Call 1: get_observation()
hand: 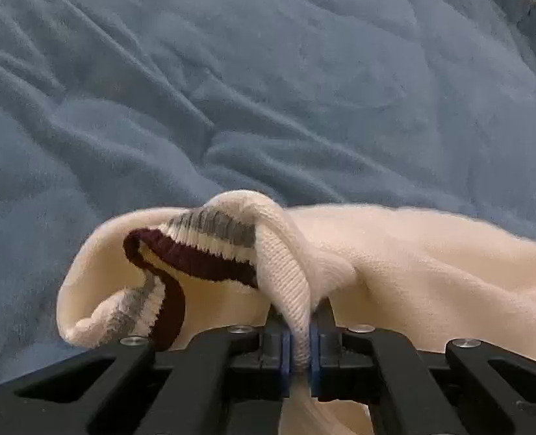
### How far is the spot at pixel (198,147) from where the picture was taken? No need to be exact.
349 millimetres

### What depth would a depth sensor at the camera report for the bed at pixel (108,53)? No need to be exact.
331 millimetres

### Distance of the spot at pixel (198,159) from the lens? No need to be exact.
345 millimetres

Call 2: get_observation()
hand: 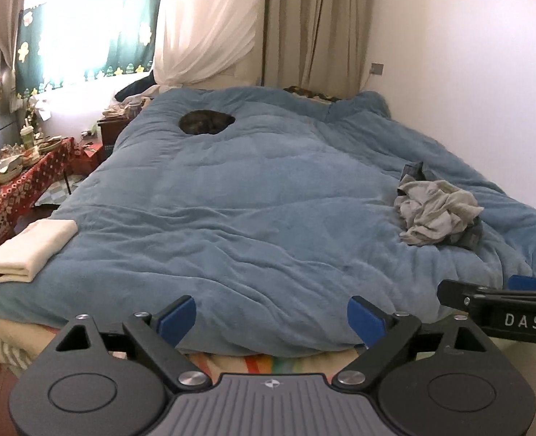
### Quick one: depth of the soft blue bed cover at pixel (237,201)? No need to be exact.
642 millimetres

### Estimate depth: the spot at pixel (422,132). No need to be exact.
1278 millimetres

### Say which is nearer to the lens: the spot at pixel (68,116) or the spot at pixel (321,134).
the spot at pixel (321,134)

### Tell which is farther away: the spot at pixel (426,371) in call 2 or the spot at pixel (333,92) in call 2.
the spot at pixel (333,92) in call 2

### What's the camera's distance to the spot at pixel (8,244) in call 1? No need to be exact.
203 millimetres

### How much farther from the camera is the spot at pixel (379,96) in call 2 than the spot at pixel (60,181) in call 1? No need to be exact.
1313 millimetres

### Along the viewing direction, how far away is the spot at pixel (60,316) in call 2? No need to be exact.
294 millimetres

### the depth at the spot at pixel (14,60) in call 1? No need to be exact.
272 millimetres

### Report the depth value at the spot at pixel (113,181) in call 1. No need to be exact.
274 millimetres

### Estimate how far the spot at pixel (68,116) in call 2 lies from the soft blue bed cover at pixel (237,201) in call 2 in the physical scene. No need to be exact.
2300 millimetres

